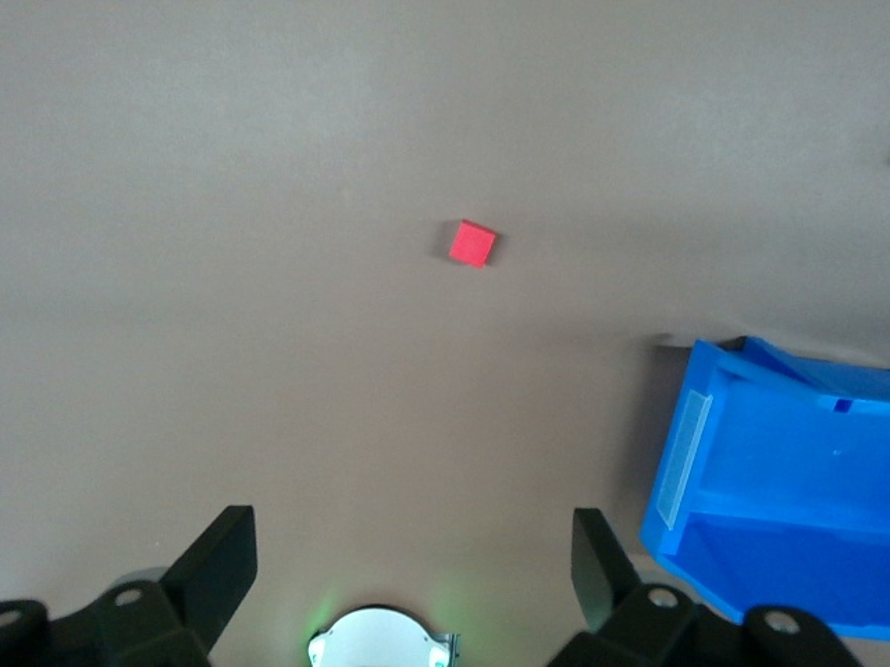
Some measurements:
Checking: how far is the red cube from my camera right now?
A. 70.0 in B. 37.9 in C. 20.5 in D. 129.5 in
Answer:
C
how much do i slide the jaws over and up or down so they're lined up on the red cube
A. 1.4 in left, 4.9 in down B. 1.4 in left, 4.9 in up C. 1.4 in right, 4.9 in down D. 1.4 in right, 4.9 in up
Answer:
D
